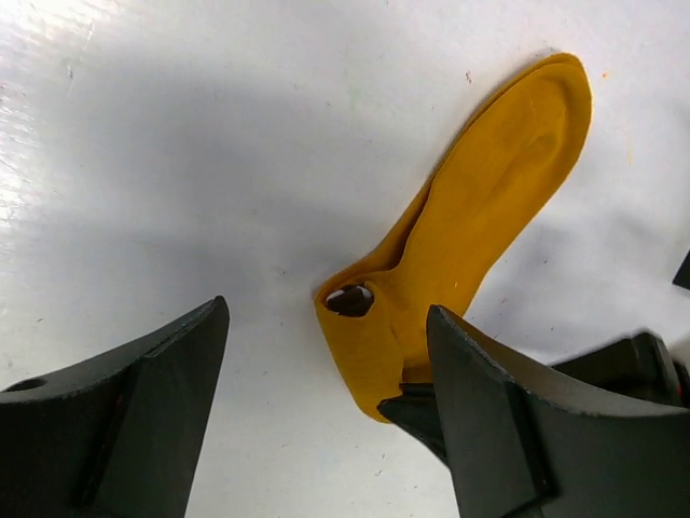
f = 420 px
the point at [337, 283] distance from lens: 21.4 cm.
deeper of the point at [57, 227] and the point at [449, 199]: The point at [449, 199].
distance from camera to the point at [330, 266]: 21.0 cm.
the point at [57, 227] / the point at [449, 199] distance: 17.7 cm.
